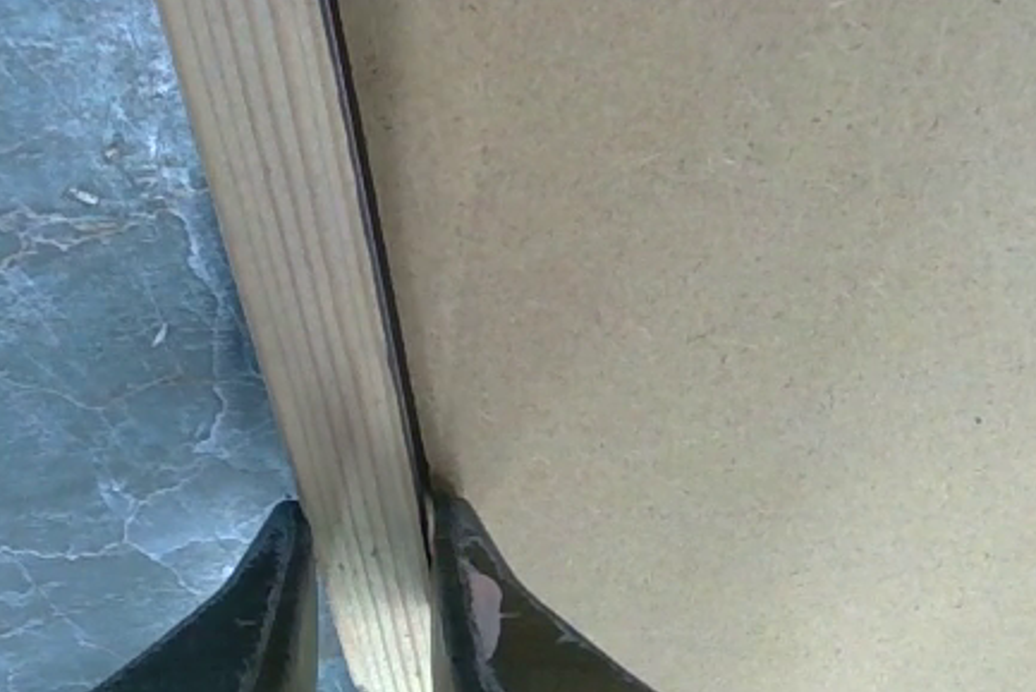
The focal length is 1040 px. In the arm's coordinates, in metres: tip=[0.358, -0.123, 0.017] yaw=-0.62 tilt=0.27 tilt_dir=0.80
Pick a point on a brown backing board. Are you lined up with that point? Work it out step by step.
Brown backing board: at (876, 108)
Going straight down, the gripper lands at: (374, 484)
Error right in the picture ≈ 0.060 m
Error up in the picture ≈ 0.059 m
Picture right, in the arm's axes = (cos(yaw), sin(yaw)) = (cos(-0.62), sin(-0.62)) = (0.814, -0.581)
Picture up, in the arm's axes = (-sin(yaw), cos(yaw)) = (0.581, 0.814)
Move = error right × picture right + error up × picture up = 0.060 × (0.814, -0.581) + 0.059 × (0.581, 0.814) = (0.083, 0.013) m
Goal = tip + move = (0.358, -0.123) + (0.083, 0.013) = (0.441, -0.110) m
Distance to move = √(0.083² + 0.013²) = 0.084 m
Lined up (within 0.02 m)? 0.084 ≥ 0.02, so no
